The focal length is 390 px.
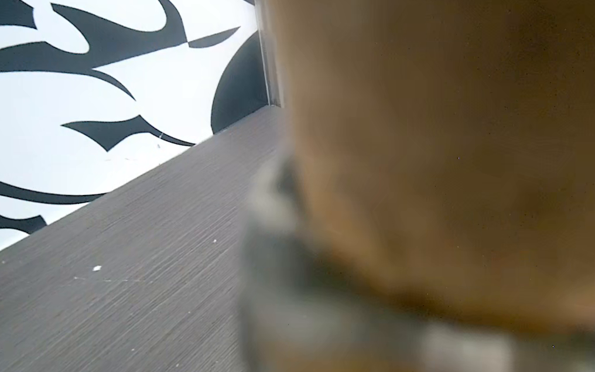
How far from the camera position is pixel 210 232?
52.3cm

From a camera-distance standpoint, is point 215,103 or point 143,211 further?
point 215,103

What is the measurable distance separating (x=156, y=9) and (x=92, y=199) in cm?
25.6

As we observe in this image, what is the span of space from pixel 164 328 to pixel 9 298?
0.16 m

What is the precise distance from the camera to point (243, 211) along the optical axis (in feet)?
1.81

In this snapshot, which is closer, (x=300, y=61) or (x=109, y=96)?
(x=300, y=61)

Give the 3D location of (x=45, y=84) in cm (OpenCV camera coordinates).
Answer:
(-27.2, -10.3, 55.0)

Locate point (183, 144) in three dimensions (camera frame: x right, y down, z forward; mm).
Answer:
(-170, -57, 707)

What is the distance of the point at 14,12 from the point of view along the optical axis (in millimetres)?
516

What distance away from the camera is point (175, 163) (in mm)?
649

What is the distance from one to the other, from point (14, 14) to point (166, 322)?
1.119 ft

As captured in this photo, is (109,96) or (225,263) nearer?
(225,263)

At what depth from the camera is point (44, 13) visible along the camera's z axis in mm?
535

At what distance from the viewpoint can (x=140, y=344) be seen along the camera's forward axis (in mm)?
405

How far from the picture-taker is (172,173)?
63.1cm

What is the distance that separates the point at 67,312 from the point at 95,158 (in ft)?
0.74

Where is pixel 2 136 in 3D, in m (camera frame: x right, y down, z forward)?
(-0.307, -0.044, 0.534)

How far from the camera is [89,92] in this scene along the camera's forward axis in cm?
58.8

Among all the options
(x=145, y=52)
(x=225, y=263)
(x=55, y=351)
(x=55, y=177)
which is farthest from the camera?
(x=145, y=52)

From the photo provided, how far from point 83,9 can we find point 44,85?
0.310ft

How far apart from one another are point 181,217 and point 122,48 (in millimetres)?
221

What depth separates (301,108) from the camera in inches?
3.86

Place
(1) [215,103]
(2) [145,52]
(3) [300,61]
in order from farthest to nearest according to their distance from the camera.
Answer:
(1) [215,103]
(2) [145,52]
(3) [300,61]
